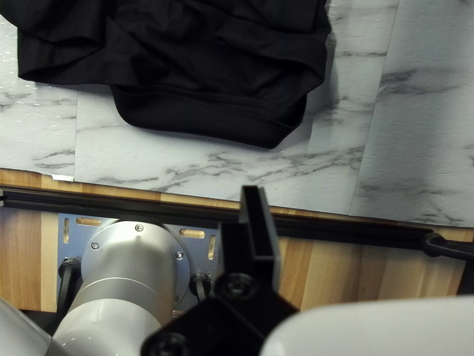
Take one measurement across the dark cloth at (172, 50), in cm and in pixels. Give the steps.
True size ≈ 29.4 cm
Edges: (18, 50), (326, 50)
Size in the image = 326 - 18 = 308 px
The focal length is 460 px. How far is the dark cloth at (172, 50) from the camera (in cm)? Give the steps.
Distance = focal length * true size / size in the image = 460 * 29.4 / 308 = 43.9 cm
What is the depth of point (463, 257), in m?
0.505
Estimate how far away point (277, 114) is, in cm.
45.0
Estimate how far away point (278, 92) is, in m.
0.454
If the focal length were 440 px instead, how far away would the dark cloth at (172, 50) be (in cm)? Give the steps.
Distance = focal length * true size / size in the image = 440 * 29.4 / 308 = 42.0 cm
